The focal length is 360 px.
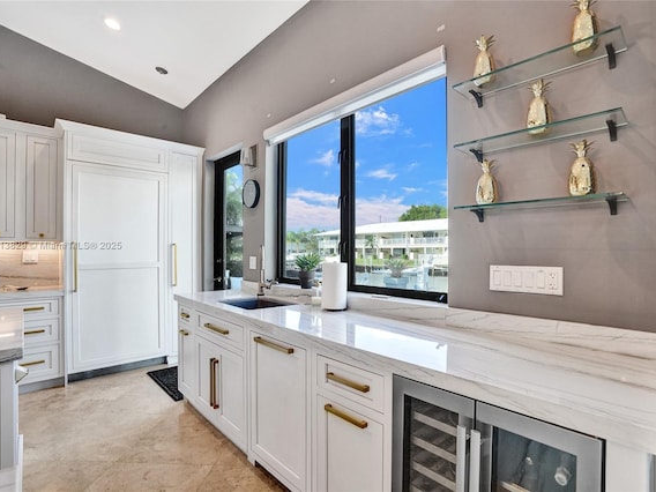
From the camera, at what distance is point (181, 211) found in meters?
3.89

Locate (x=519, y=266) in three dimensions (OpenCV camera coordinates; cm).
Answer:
(79, 8, 145)

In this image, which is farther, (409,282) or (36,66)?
(36,66)

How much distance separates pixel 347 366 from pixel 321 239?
147 centimetres

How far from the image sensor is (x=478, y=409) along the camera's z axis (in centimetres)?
97

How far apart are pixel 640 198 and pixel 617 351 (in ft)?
1.71

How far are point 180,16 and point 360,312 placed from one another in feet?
8.83

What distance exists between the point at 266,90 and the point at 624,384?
2996mm

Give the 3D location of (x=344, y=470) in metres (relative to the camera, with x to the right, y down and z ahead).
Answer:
(0.07, 0.86, 1.38)

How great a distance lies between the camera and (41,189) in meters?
3.32

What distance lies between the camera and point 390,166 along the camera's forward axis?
221 centimetres

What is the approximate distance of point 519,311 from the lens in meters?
1.44

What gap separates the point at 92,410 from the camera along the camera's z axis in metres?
2.78

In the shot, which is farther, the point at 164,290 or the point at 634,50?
the point at 164,290

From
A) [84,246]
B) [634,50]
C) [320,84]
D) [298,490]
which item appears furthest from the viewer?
[84,246]

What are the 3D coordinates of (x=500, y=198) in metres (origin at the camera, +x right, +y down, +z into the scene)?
(0.74, -0.20, 1.50)

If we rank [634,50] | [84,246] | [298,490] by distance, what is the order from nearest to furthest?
[634,50], [298,490], [84,246]

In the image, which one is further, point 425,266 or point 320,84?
point 320,84

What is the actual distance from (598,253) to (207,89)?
3972mm

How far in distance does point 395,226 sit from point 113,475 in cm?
208

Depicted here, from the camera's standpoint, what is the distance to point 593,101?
125cm

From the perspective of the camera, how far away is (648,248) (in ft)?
3.73

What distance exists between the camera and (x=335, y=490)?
1.43 m
